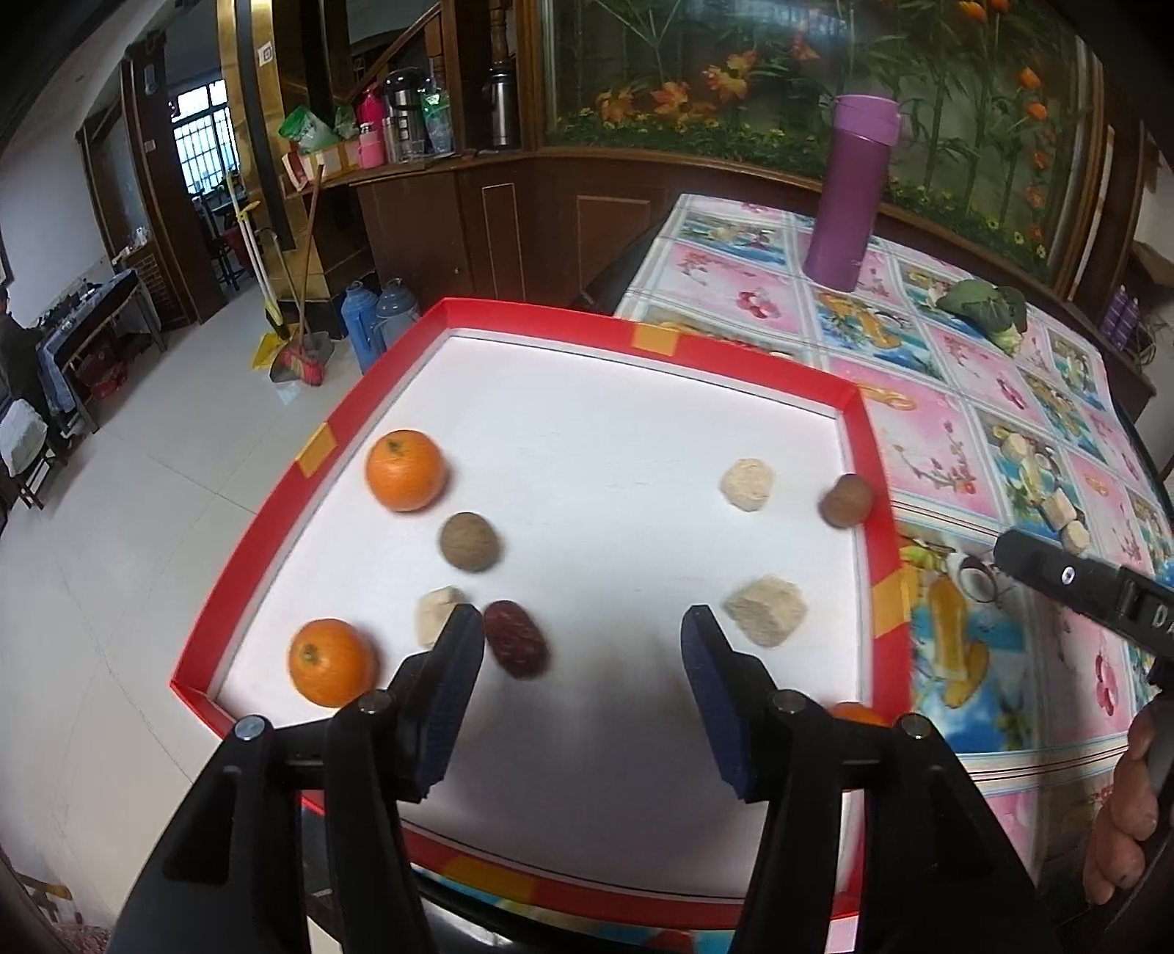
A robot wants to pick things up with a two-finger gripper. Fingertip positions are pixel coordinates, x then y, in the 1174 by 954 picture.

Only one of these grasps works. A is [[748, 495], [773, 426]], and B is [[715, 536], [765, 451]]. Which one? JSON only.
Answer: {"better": "B", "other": "finger_hits_object"}

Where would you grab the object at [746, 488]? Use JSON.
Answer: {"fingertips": [[701, 469], [784, 511]]}

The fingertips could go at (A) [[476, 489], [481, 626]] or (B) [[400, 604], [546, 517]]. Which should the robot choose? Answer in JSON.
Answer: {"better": "B", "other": "blocked"}

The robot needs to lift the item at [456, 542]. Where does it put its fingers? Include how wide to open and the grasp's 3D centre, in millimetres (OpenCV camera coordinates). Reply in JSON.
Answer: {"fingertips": [[420, 569], [522, 536]], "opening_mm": 44, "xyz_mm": [-44, 22, 176]}

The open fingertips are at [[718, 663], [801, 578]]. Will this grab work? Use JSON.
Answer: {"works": true}

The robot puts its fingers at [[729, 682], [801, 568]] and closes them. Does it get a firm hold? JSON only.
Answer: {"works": true}

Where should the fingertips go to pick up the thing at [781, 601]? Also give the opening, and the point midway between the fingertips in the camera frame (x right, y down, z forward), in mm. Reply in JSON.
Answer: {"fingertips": [[730, 580], [795, 654]], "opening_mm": 40, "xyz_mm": [71, 47, 163]}

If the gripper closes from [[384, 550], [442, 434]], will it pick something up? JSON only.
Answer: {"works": true}

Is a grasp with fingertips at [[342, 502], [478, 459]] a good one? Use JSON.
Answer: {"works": true}

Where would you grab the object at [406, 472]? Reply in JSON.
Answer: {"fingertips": [[359, 478], [468, 488]]}

